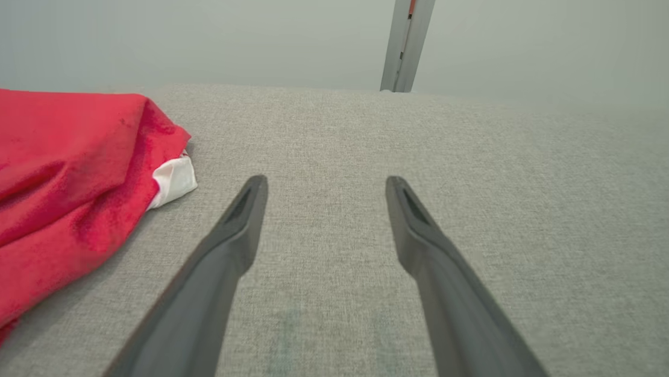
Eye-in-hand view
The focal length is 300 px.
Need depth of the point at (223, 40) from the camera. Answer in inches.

23 in

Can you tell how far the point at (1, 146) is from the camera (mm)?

162 mm

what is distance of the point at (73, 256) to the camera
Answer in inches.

6 in

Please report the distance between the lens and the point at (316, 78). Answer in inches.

25 in

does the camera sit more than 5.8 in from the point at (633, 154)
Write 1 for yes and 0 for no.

1

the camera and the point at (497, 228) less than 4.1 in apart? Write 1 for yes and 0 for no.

0

